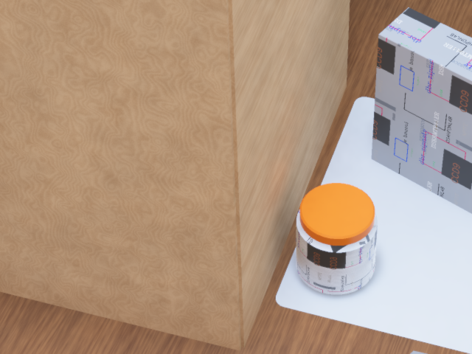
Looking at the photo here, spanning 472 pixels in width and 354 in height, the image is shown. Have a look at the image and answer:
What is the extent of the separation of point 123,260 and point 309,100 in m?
0.29

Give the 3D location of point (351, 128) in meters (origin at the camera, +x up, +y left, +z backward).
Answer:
(0.059, -0.141, -1.846)

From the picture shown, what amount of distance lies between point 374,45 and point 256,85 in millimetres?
558

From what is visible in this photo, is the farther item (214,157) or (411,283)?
(411,283)

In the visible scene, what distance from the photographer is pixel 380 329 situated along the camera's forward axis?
5.371 ft

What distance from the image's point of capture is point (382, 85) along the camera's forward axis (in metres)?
1.71

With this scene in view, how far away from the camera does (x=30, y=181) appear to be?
152.5cm

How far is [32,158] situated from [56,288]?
0.20 m

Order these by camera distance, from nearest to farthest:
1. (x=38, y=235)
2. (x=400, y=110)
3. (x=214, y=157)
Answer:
1. (x=214, y=157)
2. (x=38, y=235)
3. (x=400, y=110)

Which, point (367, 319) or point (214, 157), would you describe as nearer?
point (214, 157)

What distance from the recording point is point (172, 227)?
4.941 ft

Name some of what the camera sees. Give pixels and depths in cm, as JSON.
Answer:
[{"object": "jar", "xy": [336, 238], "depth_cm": 160.0}]

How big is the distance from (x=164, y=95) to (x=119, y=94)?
0.05m

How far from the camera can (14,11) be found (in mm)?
1354

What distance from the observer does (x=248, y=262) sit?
1.55 metres

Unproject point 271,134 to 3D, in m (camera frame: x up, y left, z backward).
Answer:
(0.043, -0.035, -1.528)

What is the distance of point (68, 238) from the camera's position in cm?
157.4

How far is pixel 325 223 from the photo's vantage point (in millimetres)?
1612
